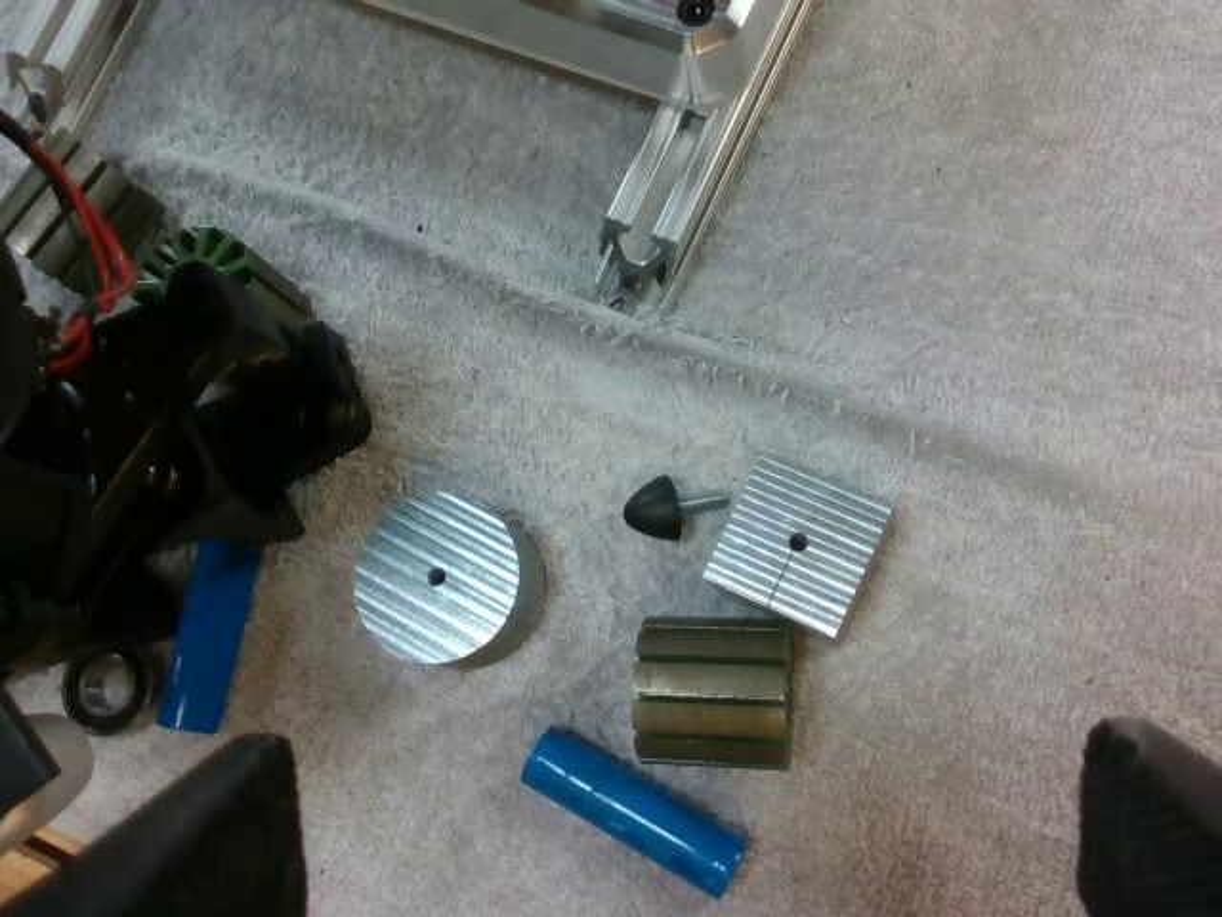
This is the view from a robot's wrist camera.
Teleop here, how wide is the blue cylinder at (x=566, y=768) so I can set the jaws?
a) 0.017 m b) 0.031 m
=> a
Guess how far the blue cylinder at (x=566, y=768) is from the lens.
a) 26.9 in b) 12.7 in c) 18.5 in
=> b
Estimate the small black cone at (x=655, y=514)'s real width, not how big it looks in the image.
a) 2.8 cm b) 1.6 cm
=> b
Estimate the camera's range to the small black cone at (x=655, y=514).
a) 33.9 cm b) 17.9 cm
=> a
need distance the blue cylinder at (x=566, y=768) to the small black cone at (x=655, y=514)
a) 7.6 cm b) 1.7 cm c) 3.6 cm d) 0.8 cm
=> a
